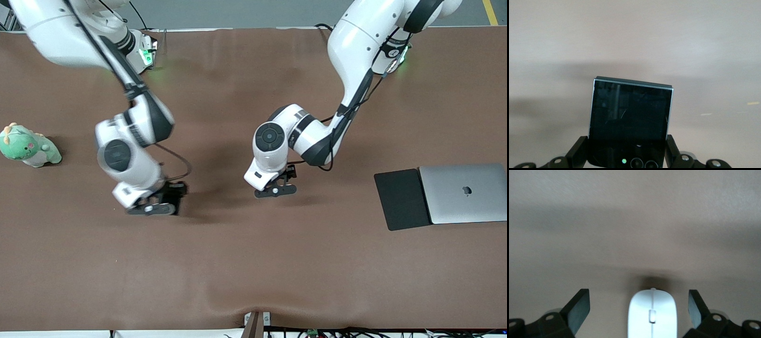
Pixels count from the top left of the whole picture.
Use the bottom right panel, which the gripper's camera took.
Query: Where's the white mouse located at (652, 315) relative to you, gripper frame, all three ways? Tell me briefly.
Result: 0.5 inches to the right, 1.2 inches down and 0.9 inches forward in the gripper frame.
